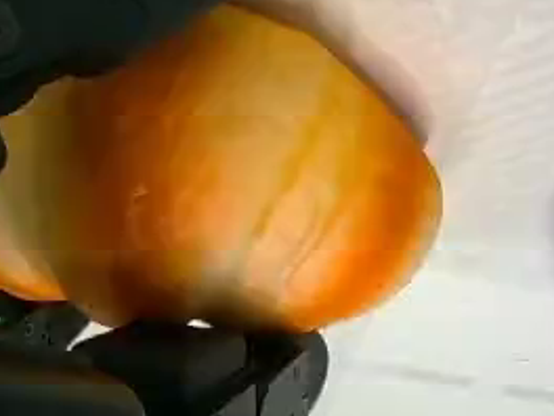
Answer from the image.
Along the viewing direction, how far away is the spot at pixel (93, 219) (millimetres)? I'd estimate 121 millimetres.
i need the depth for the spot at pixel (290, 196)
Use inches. I'd estimate 5 inches.
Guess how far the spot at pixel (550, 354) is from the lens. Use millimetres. 254 millimetres, roughly.
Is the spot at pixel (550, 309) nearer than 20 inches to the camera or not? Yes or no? yes
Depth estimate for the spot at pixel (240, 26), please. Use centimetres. The camera is 12 centimetres from the spot at pixel (240, 26).
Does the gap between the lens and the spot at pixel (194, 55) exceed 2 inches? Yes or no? yes
